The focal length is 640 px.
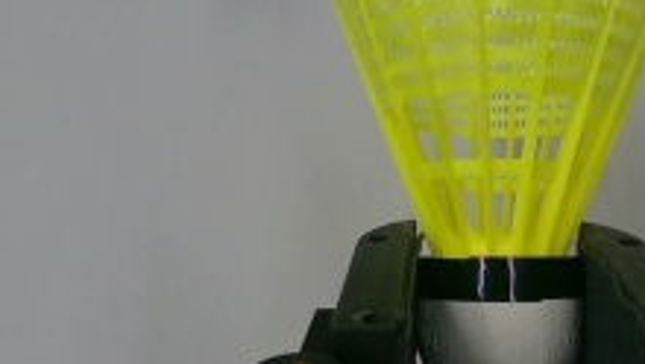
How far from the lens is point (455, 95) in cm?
8.7

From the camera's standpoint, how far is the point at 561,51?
0.08 m

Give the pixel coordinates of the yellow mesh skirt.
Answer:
[502,36]

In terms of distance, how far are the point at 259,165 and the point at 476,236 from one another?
0.10 meters

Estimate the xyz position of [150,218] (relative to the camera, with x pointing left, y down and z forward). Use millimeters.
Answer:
(45, 10, 181)

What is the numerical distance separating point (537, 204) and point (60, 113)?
0.515 feet

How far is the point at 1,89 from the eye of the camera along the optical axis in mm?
211

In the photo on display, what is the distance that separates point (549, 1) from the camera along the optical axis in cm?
8.0

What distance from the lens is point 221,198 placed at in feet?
0.58

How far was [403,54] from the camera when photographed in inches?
3.47

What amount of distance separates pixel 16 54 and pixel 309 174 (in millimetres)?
105

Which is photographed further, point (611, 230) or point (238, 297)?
point (238, 297)

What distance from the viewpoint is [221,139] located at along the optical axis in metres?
0.18

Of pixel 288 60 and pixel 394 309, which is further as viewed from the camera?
pixel 288 60

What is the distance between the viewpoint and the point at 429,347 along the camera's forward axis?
90mm

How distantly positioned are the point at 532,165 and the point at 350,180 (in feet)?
0.28

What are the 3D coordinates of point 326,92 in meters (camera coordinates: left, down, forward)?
(-0.002, -0.025, 0.181)

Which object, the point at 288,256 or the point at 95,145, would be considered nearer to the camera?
the point at 288,256
